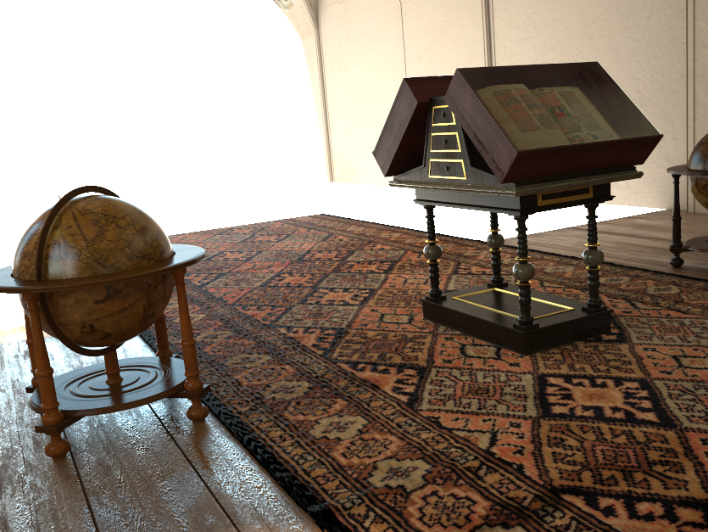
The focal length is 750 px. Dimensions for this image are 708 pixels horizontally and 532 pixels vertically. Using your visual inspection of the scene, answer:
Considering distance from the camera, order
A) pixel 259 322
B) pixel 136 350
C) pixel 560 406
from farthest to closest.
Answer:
pixel 259 322 > pixel 136 350 > pixel 560 406

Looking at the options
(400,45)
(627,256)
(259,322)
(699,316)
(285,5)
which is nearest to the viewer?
(699,316)

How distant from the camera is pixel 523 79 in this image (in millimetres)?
5025

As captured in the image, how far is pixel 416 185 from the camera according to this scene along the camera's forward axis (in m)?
5.72

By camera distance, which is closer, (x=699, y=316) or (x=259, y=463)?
(x=259, y=463)

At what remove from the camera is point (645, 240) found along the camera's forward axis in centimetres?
891

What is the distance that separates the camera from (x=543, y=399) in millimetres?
4309

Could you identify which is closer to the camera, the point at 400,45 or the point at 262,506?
the point at 262,506

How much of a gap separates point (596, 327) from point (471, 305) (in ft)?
3.18

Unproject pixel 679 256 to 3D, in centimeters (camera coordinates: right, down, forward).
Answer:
(324, -9, 736)

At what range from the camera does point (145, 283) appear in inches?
169

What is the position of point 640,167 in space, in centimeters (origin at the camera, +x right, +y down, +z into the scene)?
(447, -153, 1155)

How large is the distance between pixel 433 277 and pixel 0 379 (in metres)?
3.41

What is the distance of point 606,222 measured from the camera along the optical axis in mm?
10463

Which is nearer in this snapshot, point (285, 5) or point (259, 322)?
point (259, 322)

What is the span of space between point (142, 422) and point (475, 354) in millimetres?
2233

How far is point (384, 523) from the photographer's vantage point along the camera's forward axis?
10.4ft

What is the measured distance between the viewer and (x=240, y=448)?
4.11 m

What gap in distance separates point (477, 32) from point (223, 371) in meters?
11.1

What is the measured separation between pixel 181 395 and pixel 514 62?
1115cm

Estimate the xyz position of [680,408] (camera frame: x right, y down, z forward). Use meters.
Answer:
(1.77, 0.77, 4.00)

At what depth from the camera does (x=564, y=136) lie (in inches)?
186

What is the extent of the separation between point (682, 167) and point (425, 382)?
13.4ft
